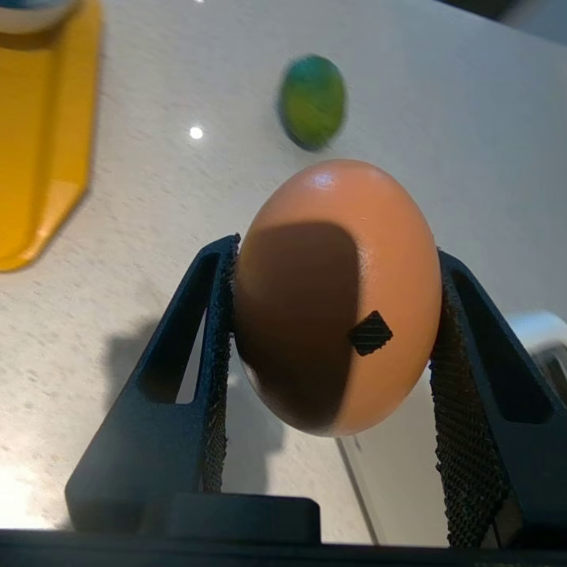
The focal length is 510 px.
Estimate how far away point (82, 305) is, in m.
0.374
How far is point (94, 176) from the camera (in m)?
0.407
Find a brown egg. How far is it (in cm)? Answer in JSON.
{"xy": [336, 278], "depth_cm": 9.6}
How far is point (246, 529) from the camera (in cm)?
6.3
